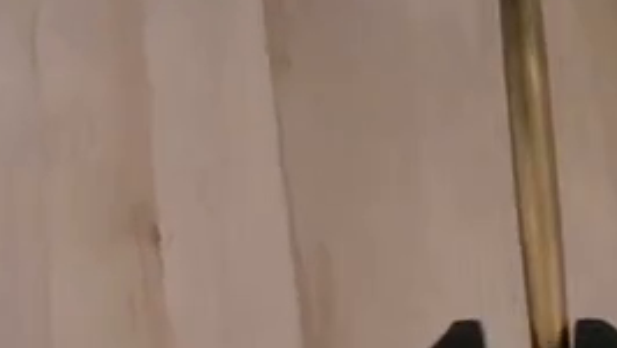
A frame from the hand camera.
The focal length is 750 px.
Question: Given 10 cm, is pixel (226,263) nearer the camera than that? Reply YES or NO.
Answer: NO

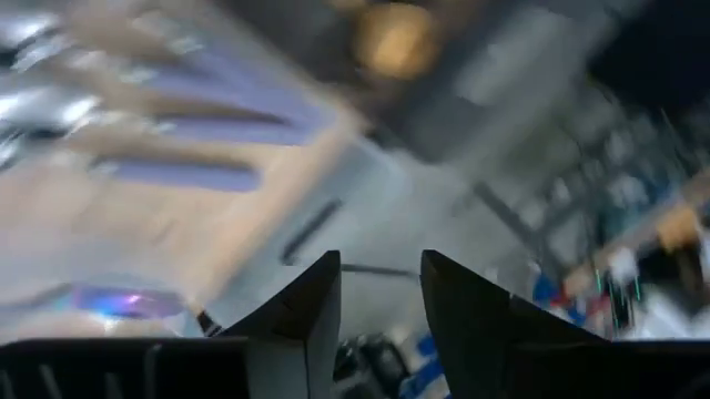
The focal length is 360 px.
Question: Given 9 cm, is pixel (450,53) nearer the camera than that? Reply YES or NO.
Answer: NO

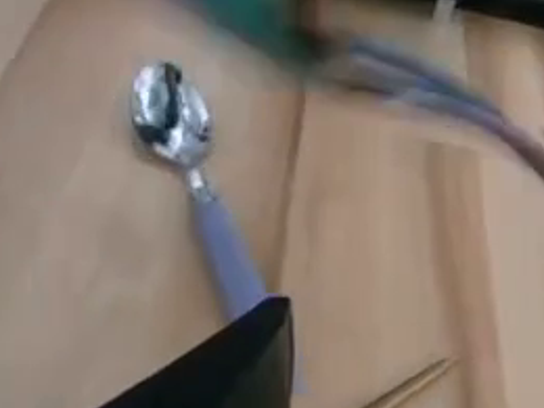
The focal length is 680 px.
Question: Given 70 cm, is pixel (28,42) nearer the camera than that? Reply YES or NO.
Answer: YES

